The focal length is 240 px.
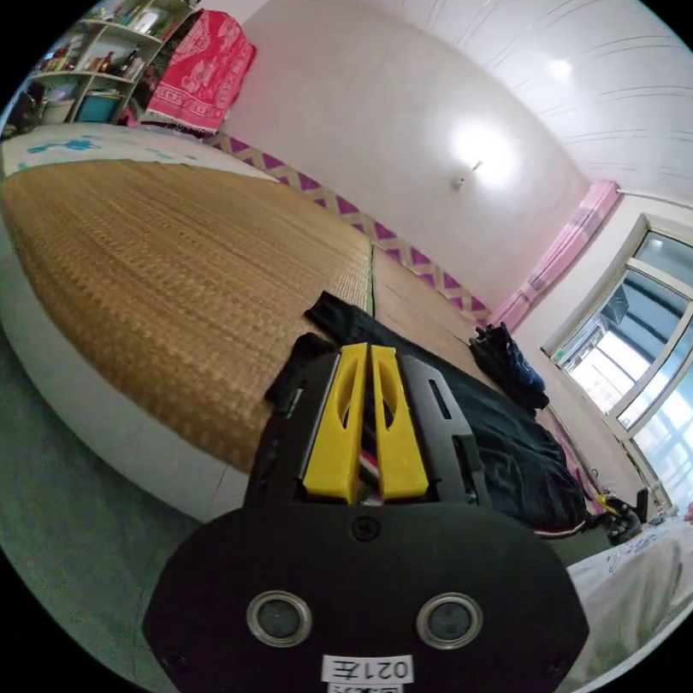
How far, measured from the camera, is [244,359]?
0.282 m

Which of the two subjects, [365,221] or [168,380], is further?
[365,221]

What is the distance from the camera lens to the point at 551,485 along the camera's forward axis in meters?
0.473

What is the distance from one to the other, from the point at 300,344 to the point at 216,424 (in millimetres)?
171

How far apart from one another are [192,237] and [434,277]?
2.338 meters

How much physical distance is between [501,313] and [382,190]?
1702 millimetres

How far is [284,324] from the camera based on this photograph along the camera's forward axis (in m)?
0.383

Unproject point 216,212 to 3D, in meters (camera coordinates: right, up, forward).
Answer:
(-0.374, 0.366, 0.566)

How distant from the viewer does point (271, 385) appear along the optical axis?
276 millimetres

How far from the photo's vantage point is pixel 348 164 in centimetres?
190.5

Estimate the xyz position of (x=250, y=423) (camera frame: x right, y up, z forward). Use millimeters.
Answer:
(-98, -76, 229)

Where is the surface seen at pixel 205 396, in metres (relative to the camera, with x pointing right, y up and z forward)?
(-0.142, -0.049, 0.219)

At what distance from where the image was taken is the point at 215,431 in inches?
7.96

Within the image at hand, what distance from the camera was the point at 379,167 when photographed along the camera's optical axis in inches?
73.83

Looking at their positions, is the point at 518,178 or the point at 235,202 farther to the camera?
the point at 518,178

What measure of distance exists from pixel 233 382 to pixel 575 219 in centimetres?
307.3

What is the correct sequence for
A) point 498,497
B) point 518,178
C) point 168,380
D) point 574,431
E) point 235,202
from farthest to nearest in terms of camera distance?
1. point 518,178
2. point 574,431
3. point 235,202
4. point 498,497
5. point 168,380

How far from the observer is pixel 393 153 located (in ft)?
5.851

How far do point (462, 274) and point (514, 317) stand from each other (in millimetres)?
717

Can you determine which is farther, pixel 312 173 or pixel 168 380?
pixel 312 173

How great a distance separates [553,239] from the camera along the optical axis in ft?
6.039

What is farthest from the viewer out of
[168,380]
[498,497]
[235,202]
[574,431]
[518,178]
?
[518,178]

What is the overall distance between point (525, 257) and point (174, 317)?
291.6cm
